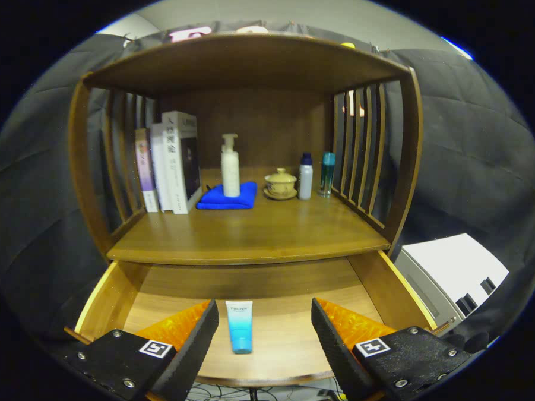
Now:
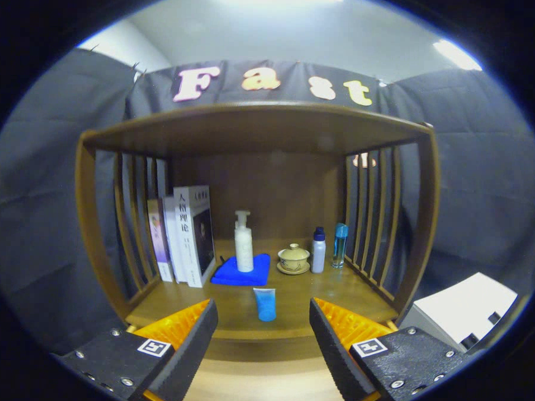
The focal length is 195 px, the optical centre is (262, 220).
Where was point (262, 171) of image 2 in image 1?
[250, 104]
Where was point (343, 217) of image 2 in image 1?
[330, 150]
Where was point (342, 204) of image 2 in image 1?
[329, 139]
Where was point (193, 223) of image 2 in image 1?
[180, 145]
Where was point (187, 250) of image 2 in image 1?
[173, 172]
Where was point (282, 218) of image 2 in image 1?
[268, 149]
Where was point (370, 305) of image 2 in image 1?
[360, 231]
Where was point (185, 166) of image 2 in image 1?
[173, 102]
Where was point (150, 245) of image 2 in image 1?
[136, 174]
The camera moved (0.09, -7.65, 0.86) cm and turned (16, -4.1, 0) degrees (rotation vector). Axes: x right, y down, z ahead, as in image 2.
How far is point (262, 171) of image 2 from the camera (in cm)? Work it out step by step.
Match in image 1: (250, 104)
Lens distortion: too large to triangulate
Depth ≈ 54.0 cm
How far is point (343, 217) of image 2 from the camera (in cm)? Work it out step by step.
Match in image 1: (330, 150)
Lens distortion: too large to triangulate
Depth ≈ 56.2 cm
